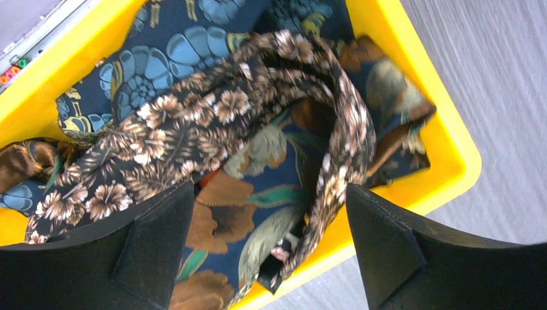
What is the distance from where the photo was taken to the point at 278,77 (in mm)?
185

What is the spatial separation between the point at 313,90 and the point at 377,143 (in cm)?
6.3

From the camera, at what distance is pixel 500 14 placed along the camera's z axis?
0.225m

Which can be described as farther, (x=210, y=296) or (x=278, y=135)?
(x=278, y=135)

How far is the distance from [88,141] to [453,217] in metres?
0.352

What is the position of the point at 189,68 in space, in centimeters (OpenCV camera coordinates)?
(-5.2, -5.5, 17.2)

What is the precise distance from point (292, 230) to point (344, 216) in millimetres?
80

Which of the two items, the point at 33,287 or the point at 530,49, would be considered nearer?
the point at 33,287

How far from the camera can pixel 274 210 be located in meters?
0.176

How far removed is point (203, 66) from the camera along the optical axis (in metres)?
0.174

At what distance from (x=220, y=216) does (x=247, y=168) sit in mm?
35

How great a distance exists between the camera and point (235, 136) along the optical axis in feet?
0.632

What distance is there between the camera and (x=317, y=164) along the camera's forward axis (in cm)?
19.6

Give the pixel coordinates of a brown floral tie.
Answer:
(213, 116)

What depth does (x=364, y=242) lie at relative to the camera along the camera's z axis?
12.3 cm

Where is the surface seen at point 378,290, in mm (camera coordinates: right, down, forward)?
(41, 51, 107)

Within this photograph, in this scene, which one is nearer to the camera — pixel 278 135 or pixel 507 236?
pixel 278 135

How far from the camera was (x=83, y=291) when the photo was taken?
65 millimetres
